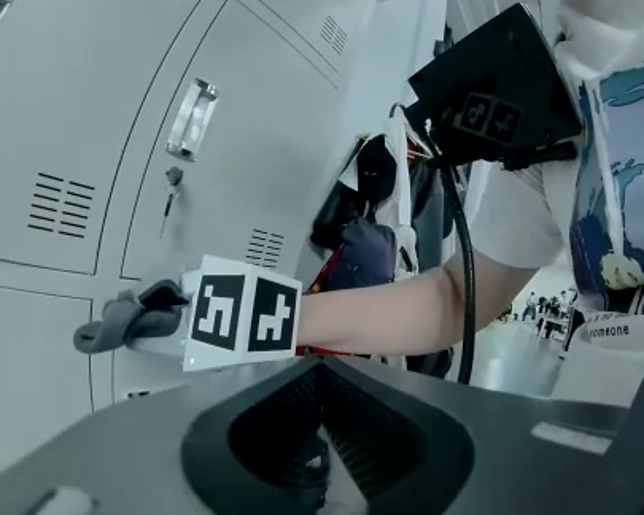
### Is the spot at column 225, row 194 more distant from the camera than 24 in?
no

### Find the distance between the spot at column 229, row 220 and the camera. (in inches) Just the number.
12.7

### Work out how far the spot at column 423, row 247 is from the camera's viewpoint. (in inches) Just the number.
41.4

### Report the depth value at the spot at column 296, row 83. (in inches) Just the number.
13.2

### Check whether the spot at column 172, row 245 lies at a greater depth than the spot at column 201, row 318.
yes

